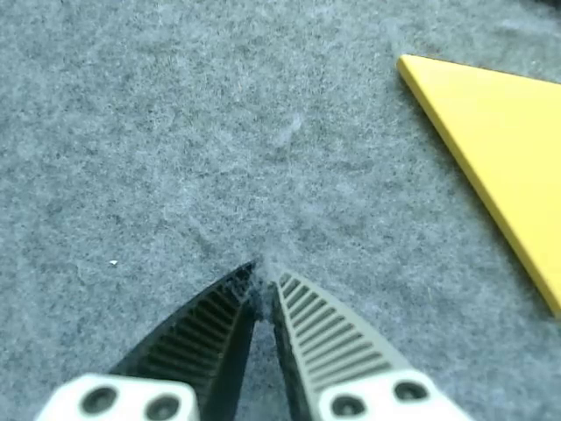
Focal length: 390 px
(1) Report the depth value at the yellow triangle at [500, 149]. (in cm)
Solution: 12.0 centimetres
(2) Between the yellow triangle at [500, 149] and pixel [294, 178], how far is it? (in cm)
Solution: 6.5 centimetres
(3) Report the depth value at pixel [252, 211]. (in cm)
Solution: 14.1 centimetres
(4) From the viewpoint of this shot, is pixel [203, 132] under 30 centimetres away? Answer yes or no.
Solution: Yes
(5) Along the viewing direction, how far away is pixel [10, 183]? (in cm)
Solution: 16.3 centimetres
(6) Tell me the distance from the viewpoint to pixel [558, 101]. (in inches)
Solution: 4.7 inches
